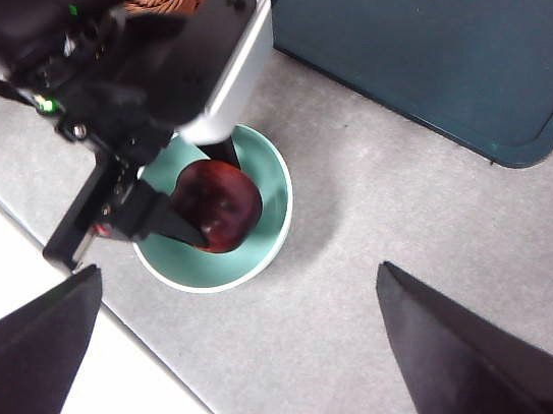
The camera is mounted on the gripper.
### Select the object farther from the gripper's fingertips: the teal bowl at pixel (186, 269) or the dark tray at pixel (431, 19).
The dark tray.

### relative to the plum, is the dark tray at pixel (431, 19) left or right in the picture?
Right.

### With respect to the picture, does the plum head down or up to reach the teal bowl at pixel (186, 269)?
Down.

